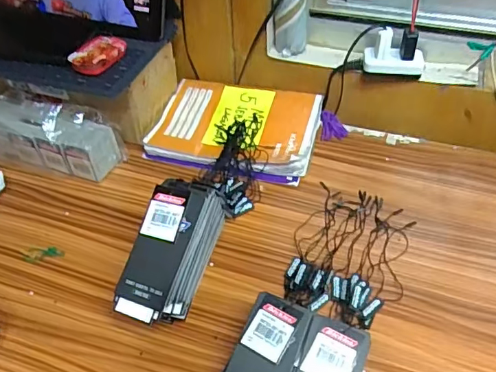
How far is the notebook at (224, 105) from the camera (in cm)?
63.1
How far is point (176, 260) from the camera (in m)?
0.43
